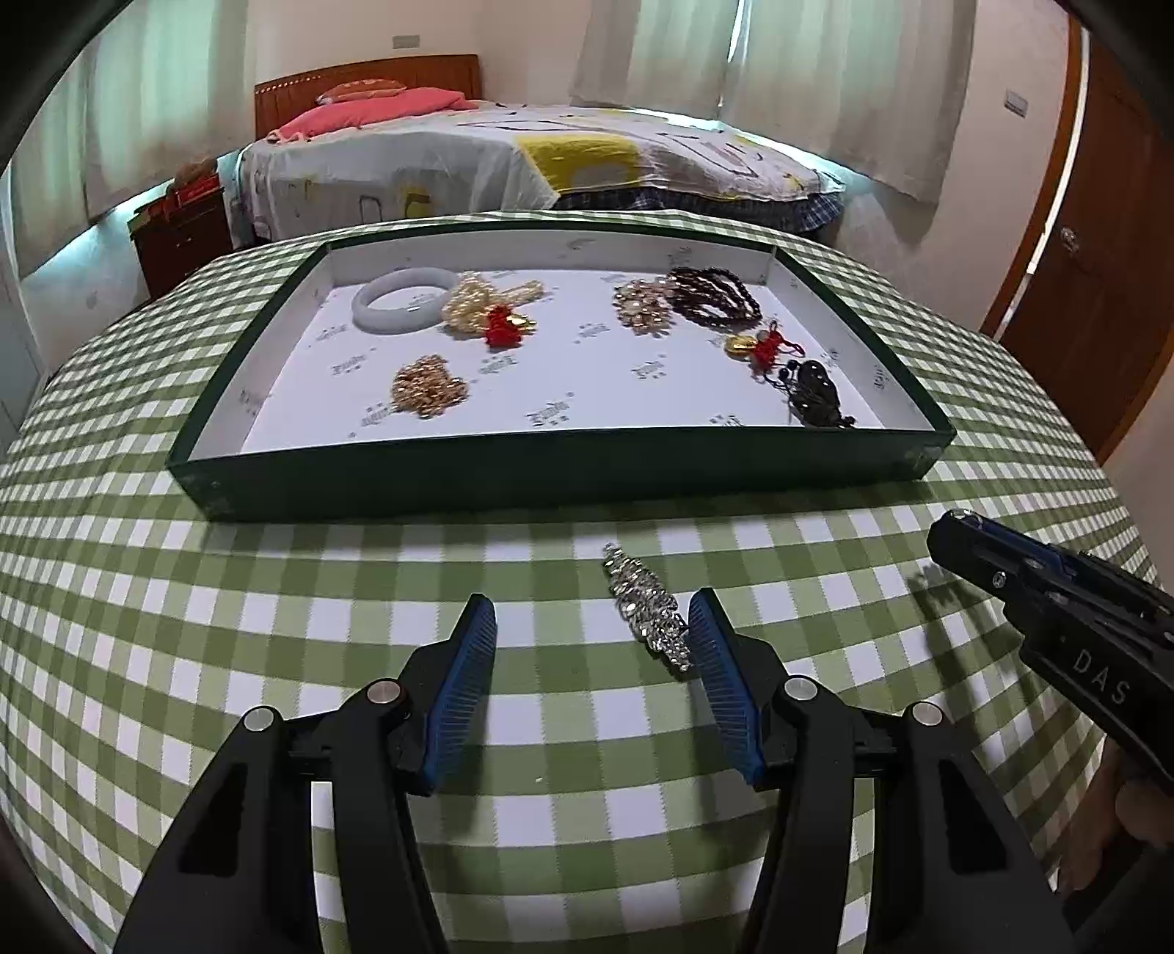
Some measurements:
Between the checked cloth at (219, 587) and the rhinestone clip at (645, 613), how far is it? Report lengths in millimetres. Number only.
149
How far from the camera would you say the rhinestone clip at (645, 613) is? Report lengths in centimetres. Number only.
12.9
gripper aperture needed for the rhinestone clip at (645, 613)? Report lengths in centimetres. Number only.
1.5
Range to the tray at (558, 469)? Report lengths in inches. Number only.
5.5
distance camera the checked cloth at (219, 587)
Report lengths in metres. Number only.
0.116
